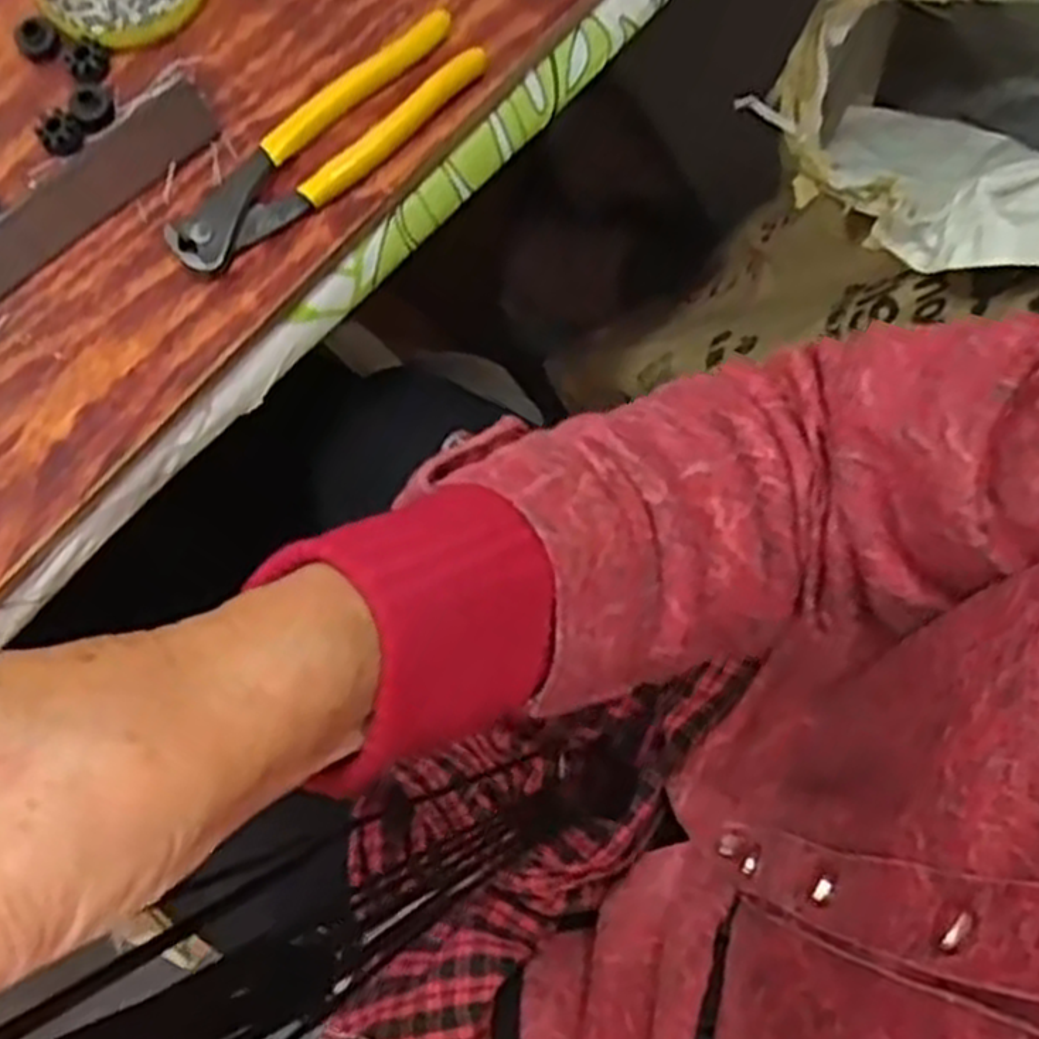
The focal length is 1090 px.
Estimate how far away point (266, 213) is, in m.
0.480
